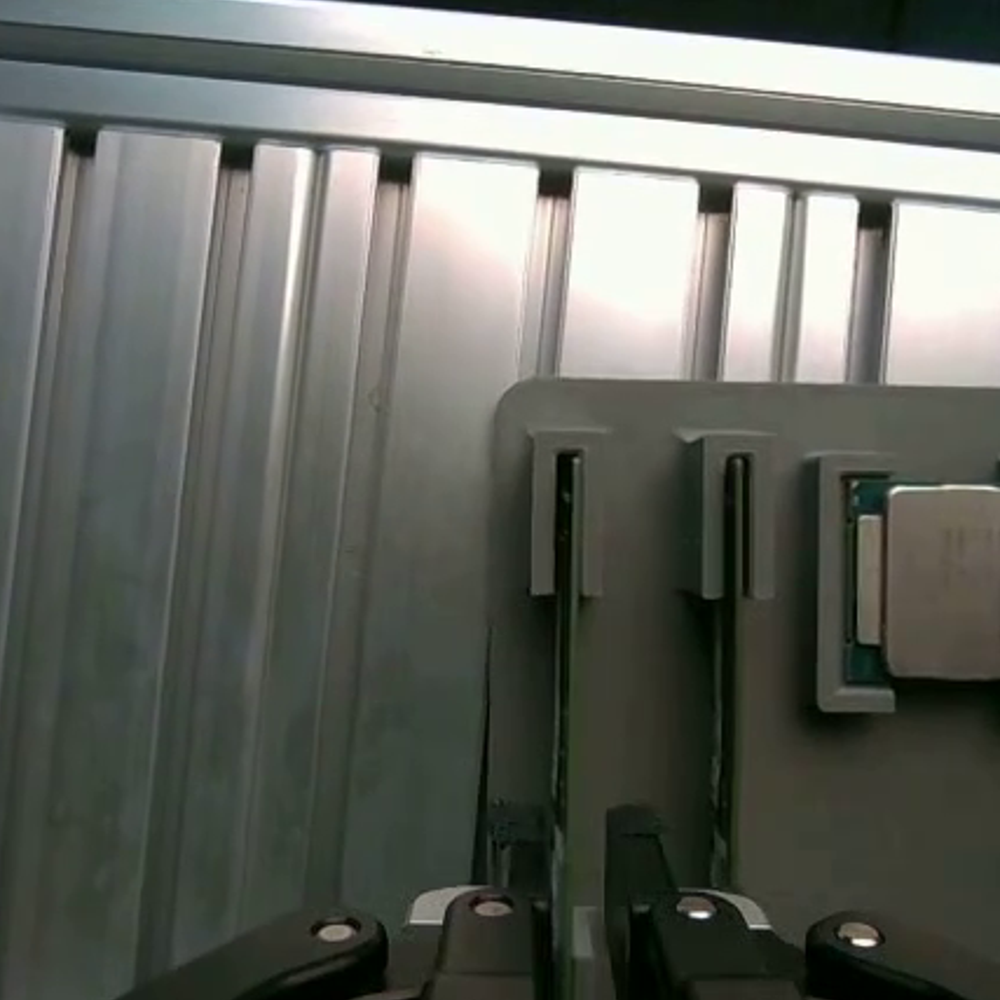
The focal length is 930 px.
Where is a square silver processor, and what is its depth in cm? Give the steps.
Position in the image: (970, 563)
Opposite edges: (968, 488), (968, 680)
Apparent size = 680 - 488 = 192 px
True size ~ 4.3 cm
Depth = focal length * true size / apparent size = 930 * 4.3 / 192 = 20.8 cm
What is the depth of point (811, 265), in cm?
23.0
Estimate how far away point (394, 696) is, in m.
0.224
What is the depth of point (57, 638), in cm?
22.7
